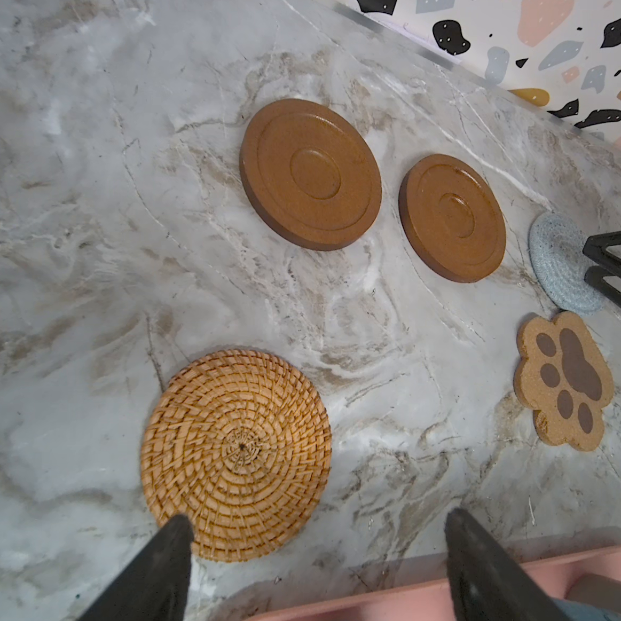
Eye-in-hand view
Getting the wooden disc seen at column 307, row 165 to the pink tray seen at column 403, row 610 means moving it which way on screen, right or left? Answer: right
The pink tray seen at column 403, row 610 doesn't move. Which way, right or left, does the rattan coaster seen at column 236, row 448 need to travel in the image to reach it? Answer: right
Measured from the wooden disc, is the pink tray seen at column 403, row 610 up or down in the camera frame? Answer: down
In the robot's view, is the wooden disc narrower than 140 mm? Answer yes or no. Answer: yes
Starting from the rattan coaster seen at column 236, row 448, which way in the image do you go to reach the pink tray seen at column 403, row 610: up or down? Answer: down
